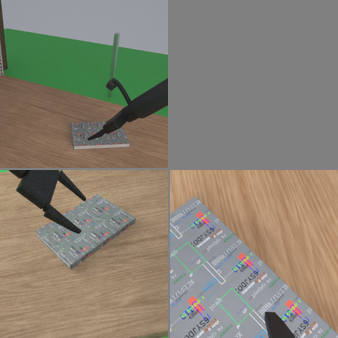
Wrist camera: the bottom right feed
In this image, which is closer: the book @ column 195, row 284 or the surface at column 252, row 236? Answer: The book @ column 195, row 284 is closest.
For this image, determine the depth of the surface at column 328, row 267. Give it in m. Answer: The camera is 0.237 meters from the surface at column 328, row 267.
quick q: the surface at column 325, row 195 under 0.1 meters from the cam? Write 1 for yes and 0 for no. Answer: 0
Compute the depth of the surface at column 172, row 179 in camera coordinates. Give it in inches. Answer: It's 9.7 inches away.
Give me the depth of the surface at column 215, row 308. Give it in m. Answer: The depth is 0.184 meters.
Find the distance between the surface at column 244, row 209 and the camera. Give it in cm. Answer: It's 24.6 centimeters away.
